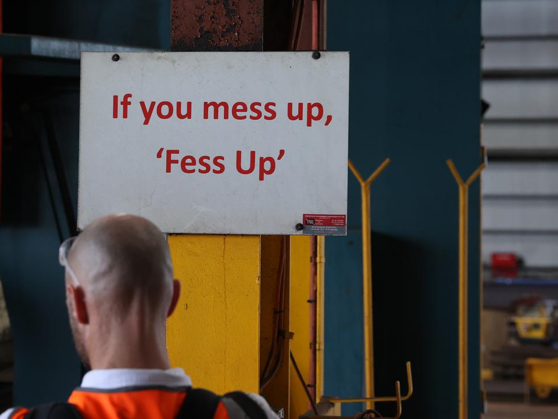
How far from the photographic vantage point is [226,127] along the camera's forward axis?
178 centimetres

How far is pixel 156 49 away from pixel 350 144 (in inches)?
59.4

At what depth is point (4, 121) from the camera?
3695 millimetres

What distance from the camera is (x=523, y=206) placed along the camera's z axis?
1507cm

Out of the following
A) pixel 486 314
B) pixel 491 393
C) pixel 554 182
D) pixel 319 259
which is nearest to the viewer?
pixel 319 259

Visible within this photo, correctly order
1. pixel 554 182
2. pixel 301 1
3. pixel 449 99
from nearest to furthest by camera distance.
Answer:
1. pixel 301 1
2. pixel 449 99
3. pixel 554 182

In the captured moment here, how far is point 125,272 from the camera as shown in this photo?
3.71ft

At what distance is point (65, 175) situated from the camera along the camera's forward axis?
376cm

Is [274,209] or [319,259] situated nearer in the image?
[274,209]

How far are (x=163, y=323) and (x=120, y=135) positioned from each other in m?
0.76

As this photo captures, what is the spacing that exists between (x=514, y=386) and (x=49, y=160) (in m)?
7.91

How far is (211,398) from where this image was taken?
1.12 metres

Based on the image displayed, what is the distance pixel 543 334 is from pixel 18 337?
332 inches

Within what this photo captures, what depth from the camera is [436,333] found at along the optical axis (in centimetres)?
457

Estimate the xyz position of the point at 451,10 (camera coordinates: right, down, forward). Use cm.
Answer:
(115, -133, 466)

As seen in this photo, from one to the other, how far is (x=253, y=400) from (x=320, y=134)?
806mm

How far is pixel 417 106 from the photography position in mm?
4663

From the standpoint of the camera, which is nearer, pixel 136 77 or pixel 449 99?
pixel 136 77

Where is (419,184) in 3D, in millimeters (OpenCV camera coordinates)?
(934, -164, 4640)

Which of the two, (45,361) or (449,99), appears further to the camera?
(449,99)

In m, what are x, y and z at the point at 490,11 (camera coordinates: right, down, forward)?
(4.57, -4.27, 15.20)

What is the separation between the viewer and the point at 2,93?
359cm

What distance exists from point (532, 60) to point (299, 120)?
582 inches
